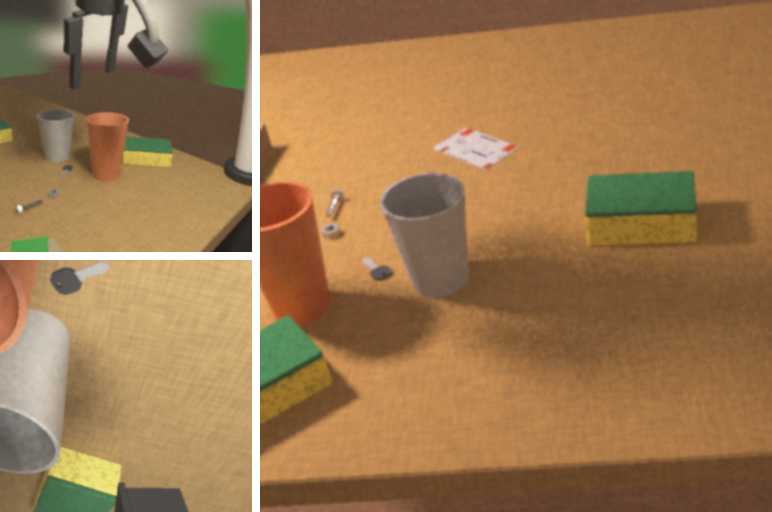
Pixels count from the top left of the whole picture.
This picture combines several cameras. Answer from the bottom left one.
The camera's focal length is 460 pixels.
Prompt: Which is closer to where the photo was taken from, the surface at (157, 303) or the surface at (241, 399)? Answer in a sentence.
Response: Looking at the surface at (157, 303) and the surface at (241, 399), the camera sits closer to the surface at (157, 303).

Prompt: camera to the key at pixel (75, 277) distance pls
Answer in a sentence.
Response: The camera depth at the key at pixel (75, 277) is 28.9 cm.

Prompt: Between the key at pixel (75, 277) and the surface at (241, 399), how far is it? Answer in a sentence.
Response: The vector from the surface at (241, 399) to the key at pixel (75, 277) has a length of 15.8 cm.

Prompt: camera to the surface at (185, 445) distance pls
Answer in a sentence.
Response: In this image, the depth of the surface at (185, 445) is roughly 41.9 cm.

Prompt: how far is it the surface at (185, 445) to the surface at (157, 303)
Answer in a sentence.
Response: Between the surface at (185, 445) and the surface at (157, 303), the distance is 15.8 cm.

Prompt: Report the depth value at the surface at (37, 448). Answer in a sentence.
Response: The distance from the camera to the surface at (37, 448) is 30.6 cm.

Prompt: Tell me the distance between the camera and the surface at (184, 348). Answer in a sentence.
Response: Along the camera's viewing axis, the surface at (184, 348) is 33.1 cm out.

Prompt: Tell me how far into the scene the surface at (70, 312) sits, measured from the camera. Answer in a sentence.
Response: The range from the camera to the surface at (70, 312) is 31.6 cm.

